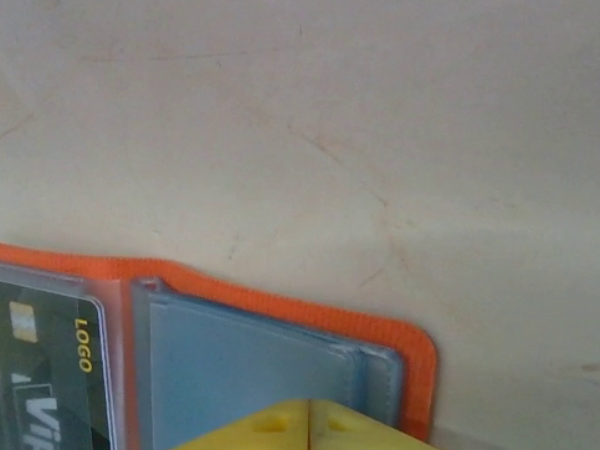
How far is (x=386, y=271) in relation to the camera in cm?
9.7

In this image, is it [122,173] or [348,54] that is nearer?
[348,54]

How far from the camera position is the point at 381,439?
0.073m

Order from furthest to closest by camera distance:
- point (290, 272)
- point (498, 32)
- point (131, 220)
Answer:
point (131, 220) → point (290, 272) → point (498, 32)

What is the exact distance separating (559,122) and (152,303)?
0.307 ft

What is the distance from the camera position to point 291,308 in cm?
10.8

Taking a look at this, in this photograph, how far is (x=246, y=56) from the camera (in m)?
0.103

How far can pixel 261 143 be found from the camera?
0.106m

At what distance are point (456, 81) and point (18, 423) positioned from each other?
0.495 ft

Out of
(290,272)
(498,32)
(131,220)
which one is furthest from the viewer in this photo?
(131,220)

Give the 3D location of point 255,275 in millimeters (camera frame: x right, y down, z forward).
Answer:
(-10, 12, 113)

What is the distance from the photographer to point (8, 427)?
0.476 feet

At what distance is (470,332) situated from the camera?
0.298 ft

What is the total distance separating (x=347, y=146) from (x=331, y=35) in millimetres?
21

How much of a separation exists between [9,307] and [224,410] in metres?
0.068

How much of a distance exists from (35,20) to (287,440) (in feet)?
0.414

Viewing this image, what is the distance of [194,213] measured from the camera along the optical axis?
4.65 inches

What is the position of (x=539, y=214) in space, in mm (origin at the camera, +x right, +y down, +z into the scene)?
(40, -2, 82)

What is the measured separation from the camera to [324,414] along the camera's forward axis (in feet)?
0.269

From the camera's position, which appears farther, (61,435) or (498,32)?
(61,435)

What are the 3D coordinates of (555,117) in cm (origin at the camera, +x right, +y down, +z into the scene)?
(4.1, -1.7, 7.8)

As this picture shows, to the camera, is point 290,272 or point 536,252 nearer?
point 536,252
